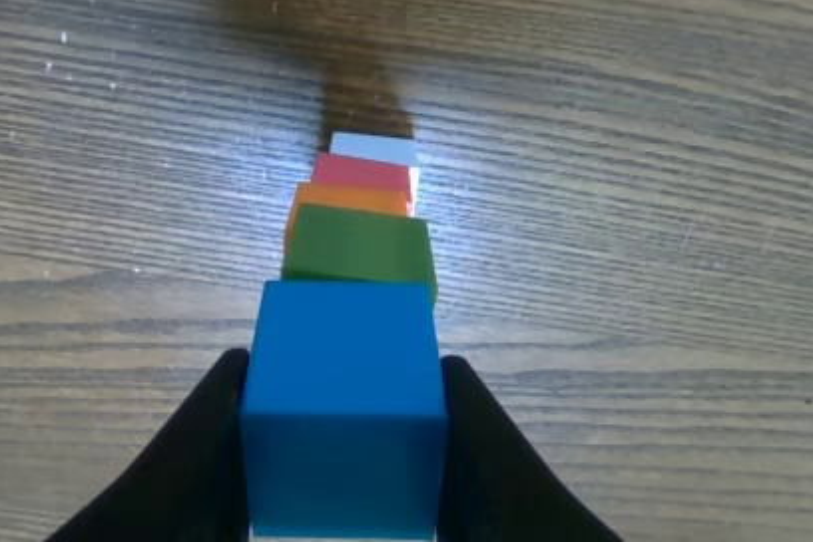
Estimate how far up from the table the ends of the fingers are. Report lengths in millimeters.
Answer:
118 mm
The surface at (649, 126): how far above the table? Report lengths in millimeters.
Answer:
0 mm
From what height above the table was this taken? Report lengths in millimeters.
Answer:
198 mm
